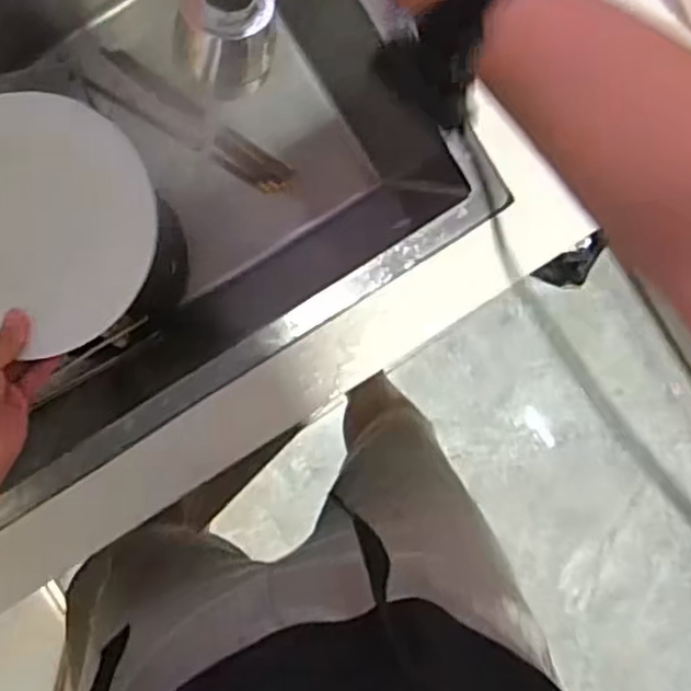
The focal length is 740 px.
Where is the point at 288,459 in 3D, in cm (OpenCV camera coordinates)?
(-12.5, 21.5, 153.2)

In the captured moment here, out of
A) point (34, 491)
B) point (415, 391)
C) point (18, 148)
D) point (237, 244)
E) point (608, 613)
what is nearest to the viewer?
point (18, 148)

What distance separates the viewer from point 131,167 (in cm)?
55.6

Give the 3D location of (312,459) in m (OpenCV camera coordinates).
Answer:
(-0.078, 0.213, 1.531)

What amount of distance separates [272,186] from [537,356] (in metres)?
0.963

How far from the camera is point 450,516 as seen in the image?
75.3cm

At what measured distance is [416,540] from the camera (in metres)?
0.727

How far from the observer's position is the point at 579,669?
69.84 inches

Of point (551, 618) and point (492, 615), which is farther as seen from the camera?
point (551, 618)

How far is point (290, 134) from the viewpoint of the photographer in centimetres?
77.9

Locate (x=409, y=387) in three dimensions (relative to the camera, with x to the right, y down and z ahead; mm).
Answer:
(117, 73, 1612)

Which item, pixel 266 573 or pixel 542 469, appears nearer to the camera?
pixel 266 573

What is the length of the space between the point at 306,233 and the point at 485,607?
1.289 feet

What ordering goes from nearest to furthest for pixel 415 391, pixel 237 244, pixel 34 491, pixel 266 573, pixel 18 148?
pixel 18 148, pixel 34 491, pixel 266 573, pixel 237 244, pixel 415 391

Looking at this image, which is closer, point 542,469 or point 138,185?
point 138,185

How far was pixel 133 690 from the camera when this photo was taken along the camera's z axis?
60.9cm

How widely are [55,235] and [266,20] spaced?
0.307m

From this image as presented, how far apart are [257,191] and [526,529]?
45.11 inches

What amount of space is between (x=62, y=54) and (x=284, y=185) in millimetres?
282

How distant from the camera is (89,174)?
21.75 inches

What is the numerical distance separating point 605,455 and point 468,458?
30.0 centimetres

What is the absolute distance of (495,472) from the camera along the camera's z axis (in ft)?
5.301

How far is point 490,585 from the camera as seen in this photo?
66.1 cm
